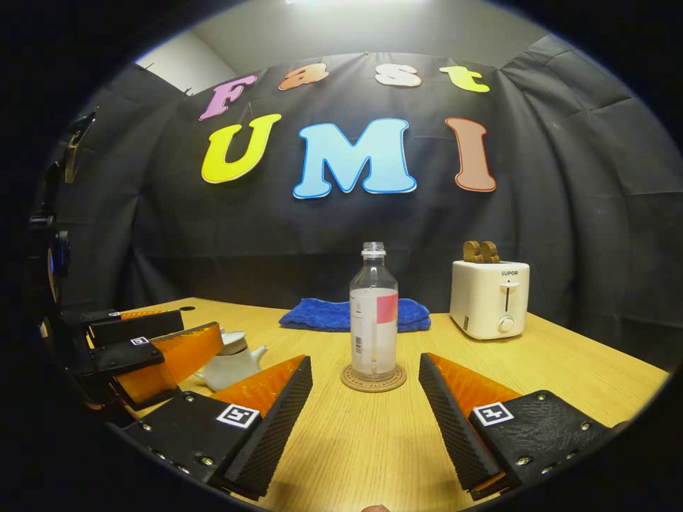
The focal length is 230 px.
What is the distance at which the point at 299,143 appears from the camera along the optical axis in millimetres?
654

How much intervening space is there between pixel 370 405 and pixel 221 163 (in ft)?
2.94

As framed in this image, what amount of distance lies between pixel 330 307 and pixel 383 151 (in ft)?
1.71

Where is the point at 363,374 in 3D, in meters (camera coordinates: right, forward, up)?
(0.025, 0.255, -0.172)

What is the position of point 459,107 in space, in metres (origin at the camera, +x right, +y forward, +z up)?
(0.388, 0.546, 0.592)

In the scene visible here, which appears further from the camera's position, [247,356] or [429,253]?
[429,253]

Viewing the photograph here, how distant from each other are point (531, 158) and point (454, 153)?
300mm

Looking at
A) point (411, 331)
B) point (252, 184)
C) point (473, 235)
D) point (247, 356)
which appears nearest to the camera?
point (247, 356)

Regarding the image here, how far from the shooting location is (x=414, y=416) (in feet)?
0.56

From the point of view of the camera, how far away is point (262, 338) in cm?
41.7

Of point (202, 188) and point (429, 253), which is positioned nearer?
point (429, 253)

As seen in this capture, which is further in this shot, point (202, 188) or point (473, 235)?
point (202, 188)

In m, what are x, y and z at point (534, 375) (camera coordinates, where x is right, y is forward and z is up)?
(0.256, 0.180, -0.185)

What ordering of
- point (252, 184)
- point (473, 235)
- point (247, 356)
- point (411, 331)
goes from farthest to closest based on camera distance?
point (252, 184), point (473, 235), point (411, 331), point (247, 356)

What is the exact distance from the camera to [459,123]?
54.8 centimetres

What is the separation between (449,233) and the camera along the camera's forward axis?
565mm

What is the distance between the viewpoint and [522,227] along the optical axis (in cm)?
51.1

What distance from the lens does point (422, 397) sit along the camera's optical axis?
0.20 metres

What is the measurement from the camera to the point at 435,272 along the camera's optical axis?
0.58m

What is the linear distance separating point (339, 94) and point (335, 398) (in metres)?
0.95

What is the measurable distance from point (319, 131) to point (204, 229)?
1.847 feet

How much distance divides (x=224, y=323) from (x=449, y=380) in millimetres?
555

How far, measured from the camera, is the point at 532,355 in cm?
23.2
